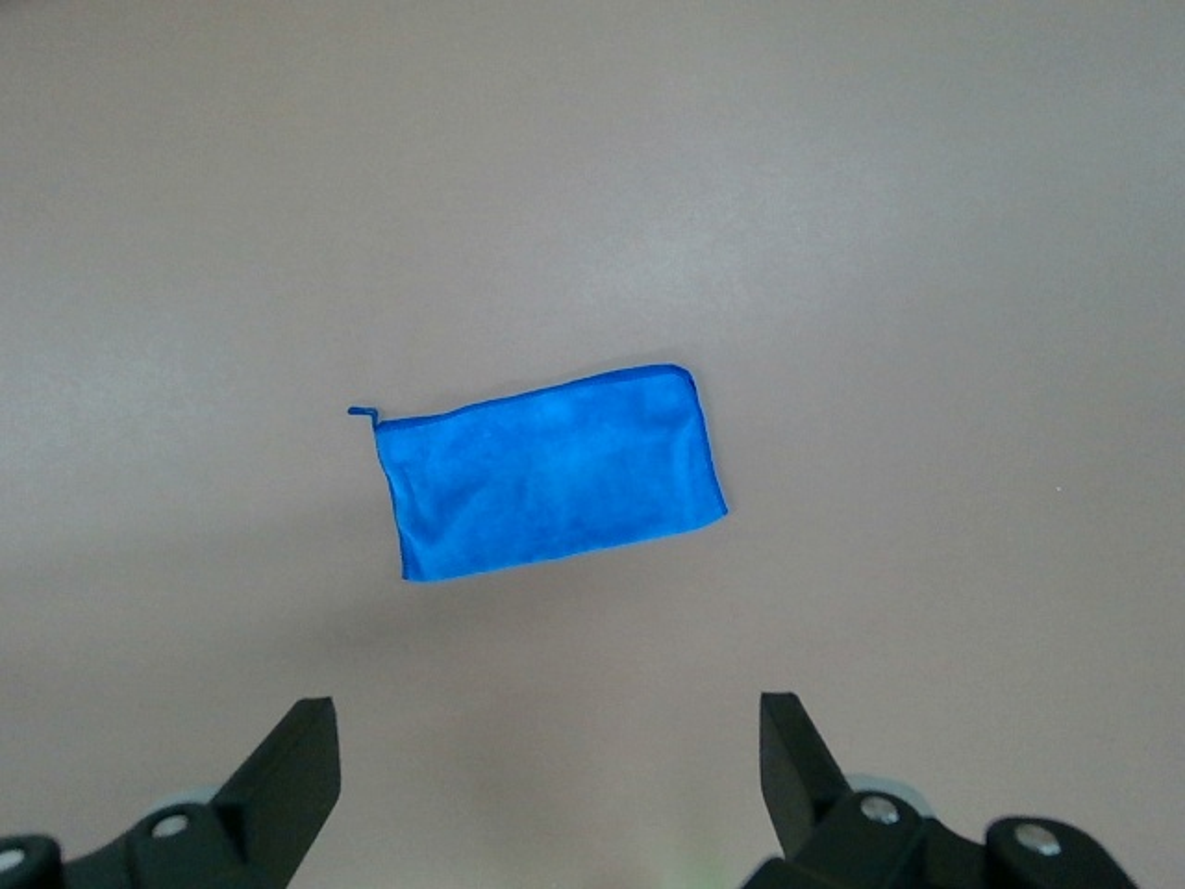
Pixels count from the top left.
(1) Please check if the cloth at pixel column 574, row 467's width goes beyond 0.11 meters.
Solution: yes
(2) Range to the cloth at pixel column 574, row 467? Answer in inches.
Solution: 24.8 inches
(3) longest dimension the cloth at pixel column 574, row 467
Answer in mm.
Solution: 280 millimeters
